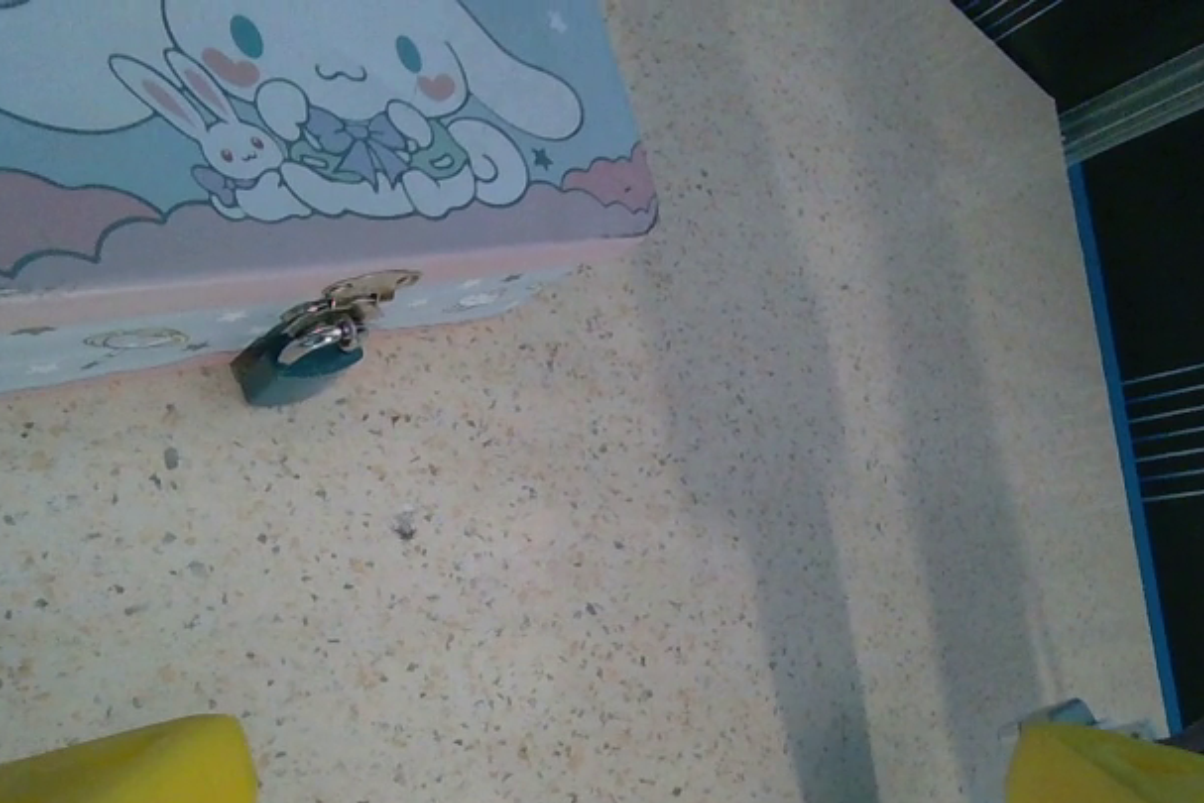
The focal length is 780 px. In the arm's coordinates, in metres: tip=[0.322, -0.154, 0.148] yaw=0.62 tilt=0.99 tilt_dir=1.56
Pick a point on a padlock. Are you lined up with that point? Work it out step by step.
Padlock: at (314, 342)
Spot straight below the gripper: (267, 718)
Error right in the picture: about -0.011 m (measured parallel to the ground, though from here the point appears right of the landing spot)
Error up in the picture: about 0.086 m
Picture right, in the arm's axes = (cos(yaw), sin(yaw)) = (cos(0.62), sin(0.62)) = (0.814, 0.581)
Picture up, in the arm's axes = (-sin(yaw), cos(yaw)) = (-0.581, 0.814)
Move = error right * picture right + error up * picture up = -0.011 * (0.814, 0.581) + 0.086 * (-0.581, 0.814) = (-0.059, 0.064) m
New position = tip + move = (0.322, -0.154) + (-0.059, 0.064) = (0.263, -0.090) m
Length of the move = sqrt((-0.059)^2 + 0.064^2) = 0.087 m
Lined up (within 0.02 m)? 0.087 >= 0.02, so no
